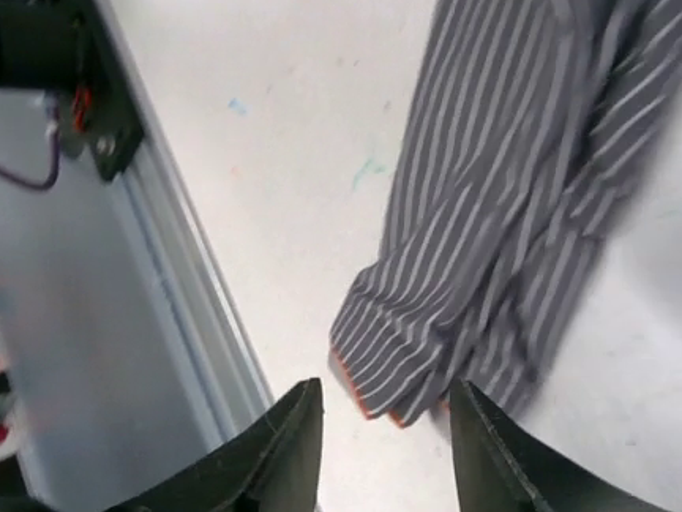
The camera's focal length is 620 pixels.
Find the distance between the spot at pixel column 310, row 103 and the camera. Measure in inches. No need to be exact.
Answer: 12
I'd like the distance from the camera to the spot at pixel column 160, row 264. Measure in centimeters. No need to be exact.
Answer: 45
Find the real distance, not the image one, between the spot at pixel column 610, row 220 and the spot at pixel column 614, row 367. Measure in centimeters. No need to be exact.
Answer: 5
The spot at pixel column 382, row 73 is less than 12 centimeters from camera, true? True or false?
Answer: False
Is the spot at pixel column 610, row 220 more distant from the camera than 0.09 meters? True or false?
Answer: True
